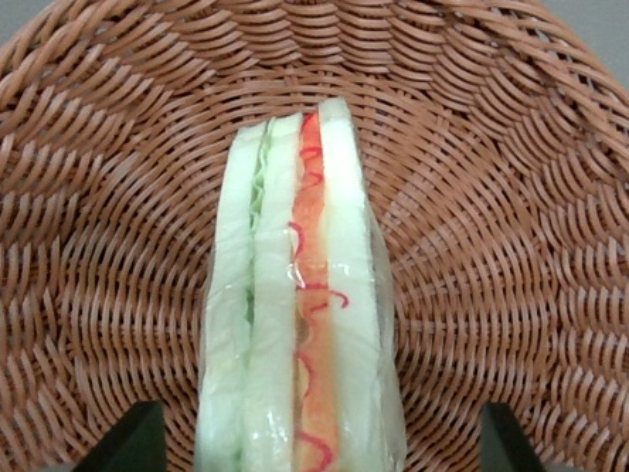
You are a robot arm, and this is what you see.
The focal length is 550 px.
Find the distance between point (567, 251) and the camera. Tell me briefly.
About 22.3 centimetres.
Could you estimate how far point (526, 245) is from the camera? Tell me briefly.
Around 23.0 centimetres.
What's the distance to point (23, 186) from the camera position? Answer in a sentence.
Its depth is about 22.3 centimetres.
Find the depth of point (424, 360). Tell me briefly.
About 23.9 centimetres.
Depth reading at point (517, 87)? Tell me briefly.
Looks like 19.8 centimetres.
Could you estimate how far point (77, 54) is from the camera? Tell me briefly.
Estimated at 20.0 centimetres.
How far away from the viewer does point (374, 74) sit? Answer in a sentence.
The camera is 22.6 centimetres from point (374, 74).
